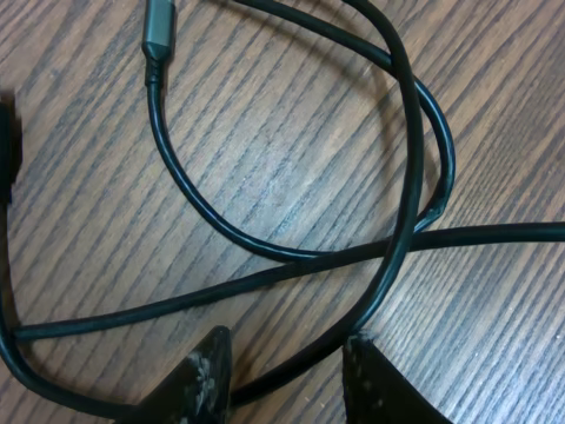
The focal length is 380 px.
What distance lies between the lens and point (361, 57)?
152 millimetres

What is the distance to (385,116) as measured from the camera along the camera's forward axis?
0.482 feet

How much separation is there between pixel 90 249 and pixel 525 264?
0.159 m

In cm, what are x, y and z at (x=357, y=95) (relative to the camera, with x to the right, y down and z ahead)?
(2.9, -4.5, 14.9)

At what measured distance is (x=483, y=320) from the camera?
13.2 cm

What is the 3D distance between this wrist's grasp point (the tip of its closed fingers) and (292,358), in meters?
0.026

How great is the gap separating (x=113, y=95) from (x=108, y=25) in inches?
1.25

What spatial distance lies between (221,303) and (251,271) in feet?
0.050

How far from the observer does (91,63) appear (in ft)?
0.509

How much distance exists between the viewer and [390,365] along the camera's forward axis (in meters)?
0.073

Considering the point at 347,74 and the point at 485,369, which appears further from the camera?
the point at 347,74

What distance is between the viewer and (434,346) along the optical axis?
0.131 m

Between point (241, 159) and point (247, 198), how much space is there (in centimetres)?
1.5

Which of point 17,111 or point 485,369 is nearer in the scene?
point 485,369

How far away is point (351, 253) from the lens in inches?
4.88

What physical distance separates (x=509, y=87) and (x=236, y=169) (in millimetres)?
112

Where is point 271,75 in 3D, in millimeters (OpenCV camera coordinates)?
(-4, -54, 152)

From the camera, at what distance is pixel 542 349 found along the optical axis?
13.0 centimetres

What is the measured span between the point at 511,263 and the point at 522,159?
40mm

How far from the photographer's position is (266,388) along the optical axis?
0.124m

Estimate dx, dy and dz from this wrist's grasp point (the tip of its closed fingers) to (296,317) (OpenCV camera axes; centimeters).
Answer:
(0.3, 0.3, 3.9)

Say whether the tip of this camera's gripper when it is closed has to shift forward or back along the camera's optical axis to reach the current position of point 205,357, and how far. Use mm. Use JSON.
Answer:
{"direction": "back", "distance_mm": 20}

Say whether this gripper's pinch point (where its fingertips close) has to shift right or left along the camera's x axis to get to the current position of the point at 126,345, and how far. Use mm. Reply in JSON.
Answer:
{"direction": "left", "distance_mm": 56}

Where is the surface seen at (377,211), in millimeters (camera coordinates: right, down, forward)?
(35, 0, 140)

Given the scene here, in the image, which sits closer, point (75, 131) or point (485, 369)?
point (485, 369)
